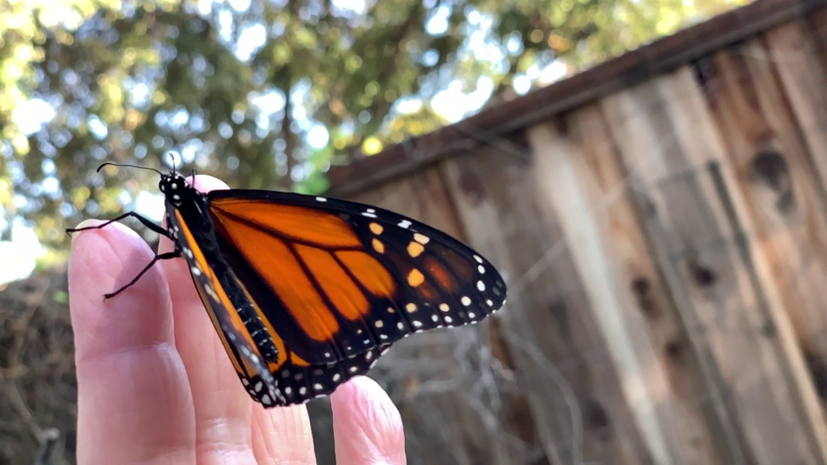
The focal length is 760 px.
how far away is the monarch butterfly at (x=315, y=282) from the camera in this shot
About 12.2cm from the camera.

